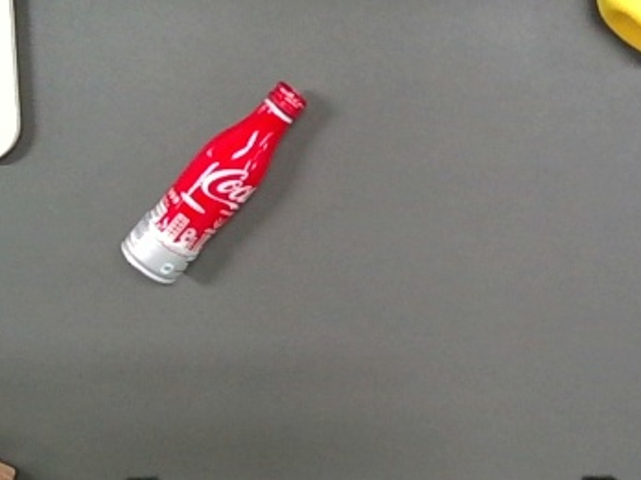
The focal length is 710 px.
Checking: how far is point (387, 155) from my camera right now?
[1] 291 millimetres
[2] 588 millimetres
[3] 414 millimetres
2

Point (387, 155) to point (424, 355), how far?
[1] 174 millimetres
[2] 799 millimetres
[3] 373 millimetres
1

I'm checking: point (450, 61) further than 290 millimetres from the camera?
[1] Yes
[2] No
1

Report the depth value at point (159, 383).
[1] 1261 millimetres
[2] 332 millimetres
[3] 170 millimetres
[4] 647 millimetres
4

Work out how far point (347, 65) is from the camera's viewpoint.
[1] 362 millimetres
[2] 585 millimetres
2

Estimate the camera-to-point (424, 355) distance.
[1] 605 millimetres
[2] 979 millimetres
1

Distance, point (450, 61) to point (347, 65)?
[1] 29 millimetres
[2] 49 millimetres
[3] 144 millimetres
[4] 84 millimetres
4

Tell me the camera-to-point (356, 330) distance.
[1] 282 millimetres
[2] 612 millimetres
2

